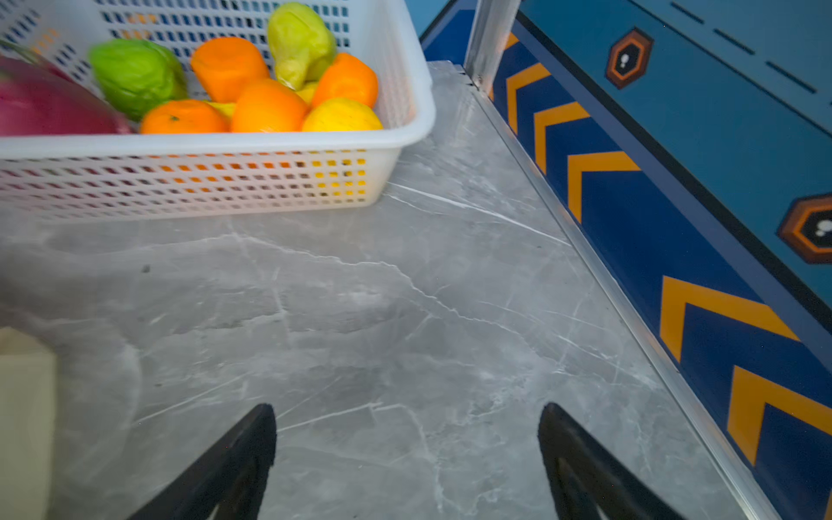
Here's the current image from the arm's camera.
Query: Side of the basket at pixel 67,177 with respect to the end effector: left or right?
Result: Left
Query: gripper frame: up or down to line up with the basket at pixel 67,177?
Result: Up
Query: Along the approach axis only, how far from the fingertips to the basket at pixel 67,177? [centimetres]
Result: 12.9 centimetres
